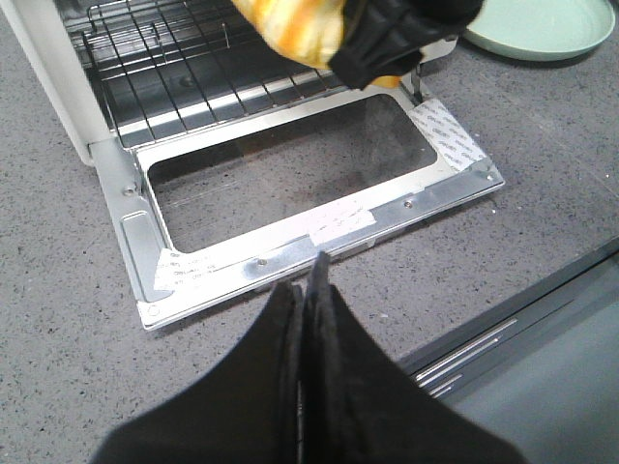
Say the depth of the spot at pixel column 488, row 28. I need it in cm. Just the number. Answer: 54.1
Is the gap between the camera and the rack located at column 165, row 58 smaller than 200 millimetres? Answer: No.
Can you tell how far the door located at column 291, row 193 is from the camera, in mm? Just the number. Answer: 403
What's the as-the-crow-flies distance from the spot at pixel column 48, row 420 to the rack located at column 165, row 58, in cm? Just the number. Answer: 30.5
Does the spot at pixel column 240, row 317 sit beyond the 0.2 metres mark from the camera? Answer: Yes.
